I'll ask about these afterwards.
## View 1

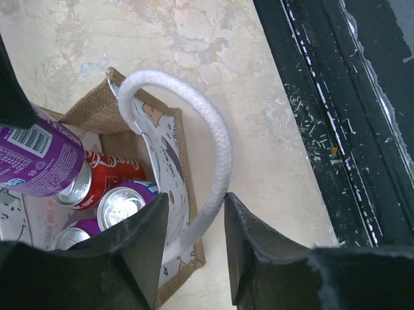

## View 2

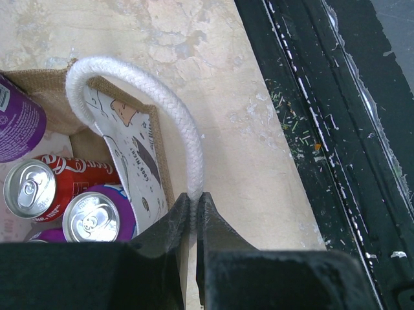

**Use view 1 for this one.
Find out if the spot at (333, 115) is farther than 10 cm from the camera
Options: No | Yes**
Yes

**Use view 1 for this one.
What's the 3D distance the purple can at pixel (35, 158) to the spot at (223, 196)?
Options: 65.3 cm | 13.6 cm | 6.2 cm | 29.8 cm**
13.6 cm

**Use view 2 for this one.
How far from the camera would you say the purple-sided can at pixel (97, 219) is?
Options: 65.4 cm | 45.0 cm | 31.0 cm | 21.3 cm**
21.3 cm

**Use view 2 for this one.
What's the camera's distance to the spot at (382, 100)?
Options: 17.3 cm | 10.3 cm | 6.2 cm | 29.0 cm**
29.0 cm

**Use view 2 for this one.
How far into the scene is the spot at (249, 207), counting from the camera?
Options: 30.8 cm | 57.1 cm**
30.8 cm

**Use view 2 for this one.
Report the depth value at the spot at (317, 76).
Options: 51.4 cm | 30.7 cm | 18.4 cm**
30.7 cm

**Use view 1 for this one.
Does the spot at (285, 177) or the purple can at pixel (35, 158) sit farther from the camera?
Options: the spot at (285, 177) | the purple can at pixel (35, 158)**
the spot at (285, 177)

